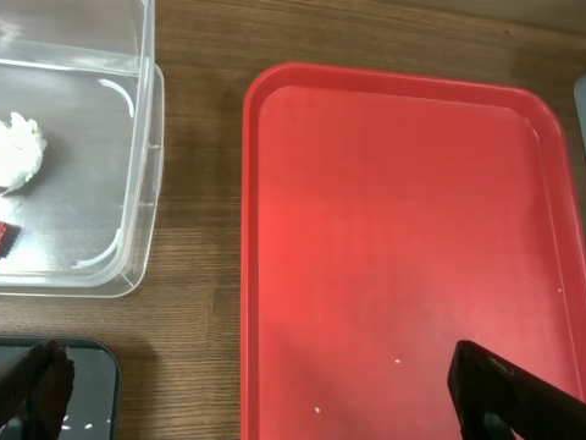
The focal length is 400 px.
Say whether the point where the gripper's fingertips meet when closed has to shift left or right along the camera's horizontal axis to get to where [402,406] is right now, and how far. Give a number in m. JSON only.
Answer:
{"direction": "right", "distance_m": 0.091}

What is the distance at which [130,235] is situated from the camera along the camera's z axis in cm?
27.7

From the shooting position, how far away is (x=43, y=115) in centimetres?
28.9

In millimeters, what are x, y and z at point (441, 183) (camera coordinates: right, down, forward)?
(130, -32, 362)

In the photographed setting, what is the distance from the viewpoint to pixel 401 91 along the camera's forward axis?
37.0cm

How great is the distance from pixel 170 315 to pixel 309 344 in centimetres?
10.5

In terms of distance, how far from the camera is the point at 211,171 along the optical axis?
0.315 metres

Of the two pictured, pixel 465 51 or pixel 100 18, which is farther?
pixel 465 51

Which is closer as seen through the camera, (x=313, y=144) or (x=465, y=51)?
(x=313, y=144)

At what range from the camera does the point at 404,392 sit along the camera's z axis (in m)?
0.309

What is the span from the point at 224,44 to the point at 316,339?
0.856 ft

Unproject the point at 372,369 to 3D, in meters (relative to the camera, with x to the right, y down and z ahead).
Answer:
(0.060, 0.114, 0.307)

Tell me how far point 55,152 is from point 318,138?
20.9cm

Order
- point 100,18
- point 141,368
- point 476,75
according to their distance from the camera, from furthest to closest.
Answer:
1. point 476,75
2. point 100,18
3. point 141,368

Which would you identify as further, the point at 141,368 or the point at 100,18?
the point at 100,18

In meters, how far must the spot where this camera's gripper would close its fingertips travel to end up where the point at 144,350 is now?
0.209

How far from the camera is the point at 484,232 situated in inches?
14.19

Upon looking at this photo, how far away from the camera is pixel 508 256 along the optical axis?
0.361m

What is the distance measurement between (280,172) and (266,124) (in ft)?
0.145

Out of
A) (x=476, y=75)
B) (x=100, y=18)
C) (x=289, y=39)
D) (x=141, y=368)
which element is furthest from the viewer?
(x=476, y=75)

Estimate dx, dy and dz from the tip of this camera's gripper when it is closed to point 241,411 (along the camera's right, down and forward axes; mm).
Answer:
(-27, 96, 172)

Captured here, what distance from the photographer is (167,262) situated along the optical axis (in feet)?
0.949

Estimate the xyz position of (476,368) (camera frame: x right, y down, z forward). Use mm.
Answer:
(39, 31, 87)

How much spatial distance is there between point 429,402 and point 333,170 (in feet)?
0.646

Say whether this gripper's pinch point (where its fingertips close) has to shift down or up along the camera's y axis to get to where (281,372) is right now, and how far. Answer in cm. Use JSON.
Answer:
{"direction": "down", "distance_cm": 7.7}

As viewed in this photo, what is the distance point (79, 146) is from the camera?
290mm

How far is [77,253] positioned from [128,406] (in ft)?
0.368
